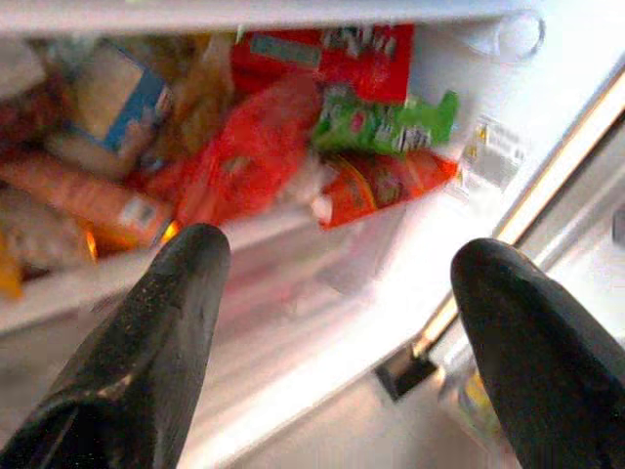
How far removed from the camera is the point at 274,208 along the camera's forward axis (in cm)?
39.2

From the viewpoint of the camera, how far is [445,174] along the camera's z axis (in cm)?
50.9

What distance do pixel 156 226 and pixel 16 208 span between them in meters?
0.101

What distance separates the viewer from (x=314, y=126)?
15.19 inches

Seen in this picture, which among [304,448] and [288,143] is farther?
[304,448]

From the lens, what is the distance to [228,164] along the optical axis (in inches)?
14.05

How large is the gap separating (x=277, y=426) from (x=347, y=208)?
327 mm

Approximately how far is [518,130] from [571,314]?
43.4 centimetres

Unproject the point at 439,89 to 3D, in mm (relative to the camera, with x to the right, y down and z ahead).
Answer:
(151, -173, 478)

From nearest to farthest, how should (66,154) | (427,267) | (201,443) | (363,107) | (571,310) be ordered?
(571,310) < (66,154) < (363,107) < (201,443) < (427,267)

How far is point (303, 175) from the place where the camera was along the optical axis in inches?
15.54

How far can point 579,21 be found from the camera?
36.7 centimetres

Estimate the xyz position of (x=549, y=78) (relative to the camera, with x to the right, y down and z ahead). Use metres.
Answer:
(0.238, -0.157, 0.401)

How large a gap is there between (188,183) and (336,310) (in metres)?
0.395

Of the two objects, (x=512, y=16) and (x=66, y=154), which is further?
(x=512, y=16)

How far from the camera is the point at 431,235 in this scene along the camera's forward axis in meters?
0.585

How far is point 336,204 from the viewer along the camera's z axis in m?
0.423

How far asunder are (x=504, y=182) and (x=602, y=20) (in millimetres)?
178

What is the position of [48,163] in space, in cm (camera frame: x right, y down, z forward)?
(-20.9, -5.5, 31.1)

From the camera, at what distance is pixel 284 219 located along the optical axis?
1.320 feet

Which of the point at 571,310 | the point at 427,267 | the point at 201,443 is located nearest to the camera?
the point at 571,310
